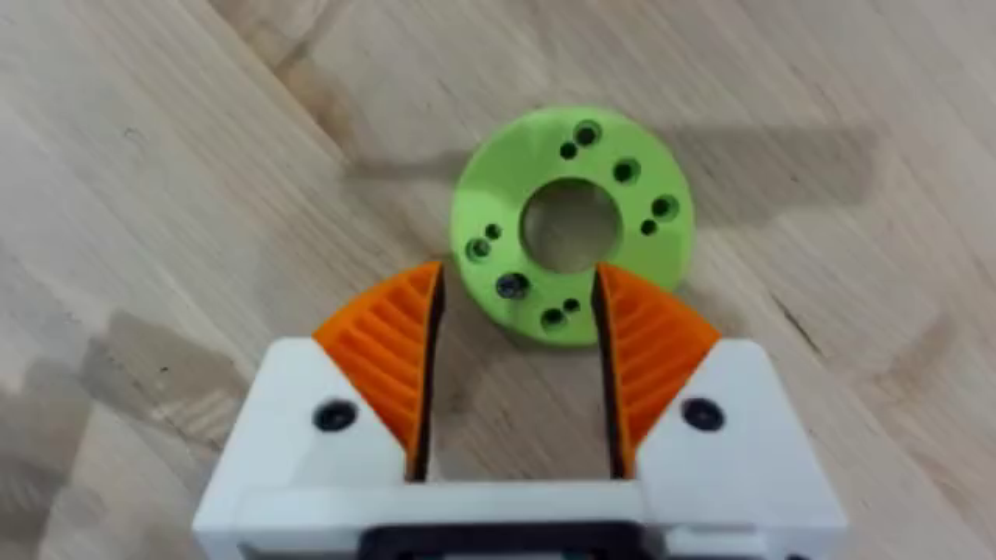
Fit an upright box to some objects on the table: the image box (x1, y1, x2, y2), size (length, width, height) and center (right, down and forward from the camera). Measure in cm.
- green ring: [450, 107, 694, 345], [8.5, 8.0, 2.0], [2.6, -2.2, 21.4] cm

